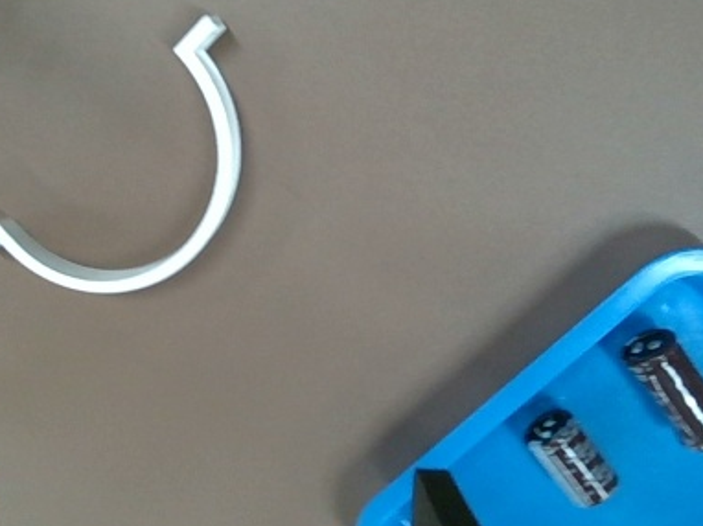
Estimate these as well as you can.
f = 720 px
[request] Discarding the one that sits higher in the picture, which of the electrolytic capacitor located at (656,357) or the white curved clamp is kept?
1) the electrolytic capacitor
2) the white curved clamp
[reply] 1
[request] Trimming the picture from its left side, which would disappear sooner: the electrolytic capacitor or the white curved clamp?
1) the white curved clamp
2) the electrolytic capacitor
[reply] 1
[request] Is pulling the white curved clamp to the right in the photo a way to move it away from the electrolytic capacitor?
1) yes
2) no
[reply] 2
